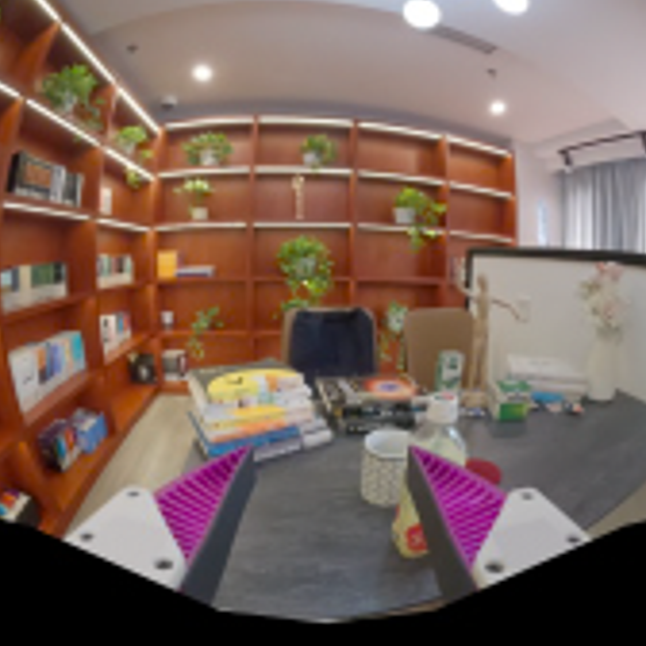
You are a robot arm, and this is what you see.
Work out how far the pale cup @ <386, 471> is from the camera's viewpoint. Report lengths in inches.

approx. 16.5 inches

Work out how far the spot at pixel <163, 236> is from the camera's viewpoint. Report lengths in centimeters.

approx. 253.7 centimeters

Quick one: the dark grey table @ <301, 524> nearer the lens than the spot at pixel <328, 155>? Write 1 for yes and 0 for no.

1

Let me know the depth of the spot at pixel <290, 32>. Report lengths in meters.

approx. 1.348 meters

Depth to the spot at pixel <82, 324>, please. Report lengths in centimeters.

approx. 156.8 centimeters

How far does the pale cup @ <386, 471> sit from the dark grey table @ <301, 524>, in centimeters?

approx. 13.8 centimeters

